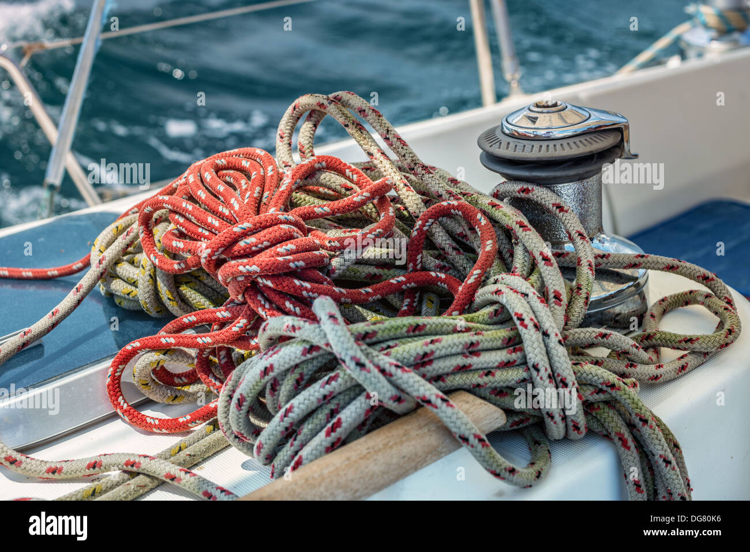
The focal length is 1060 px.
Operator: If I'm looking through this camera, how far away is the spot at pixel (457, 419)? I need it in inches. Number only.
Robot: 27.1
Operator: Does the gap between the lens and the winch top cap at (557, 134) exceed 79 inches? Reply YES or NO.
Robot: NO
Operator: Find the distance between the winch top cap at (557, 134) and the chrome winch at (576, 181). I need it in inches. Number only.
Robot: 1.7
Operator: How far away does the chrome winch at (576, 181) sit from the point where this was shot? I need it in inches. Number only.
Robot: 33.8
Operator: Compute the depth of the spot at pixel (344, 398) in camera coordinates. I need it in inches. Number only.
Robot: 28.2
Operator: So how far away from us is the spot at pixel (490, 358) in this picture? I need it in inches. Number only.
Robot: 28.8
Operator: What's the camera depth reading for the spot at pixel (487, 386)? I need it in inches. Number only.
Robot: 28.8
Operator: Could you tell me how far apart the spot at pixel (490, 358) and the spot at pixel (344, 398) really are? I need it in inches. Number only.
Robot: 4.1
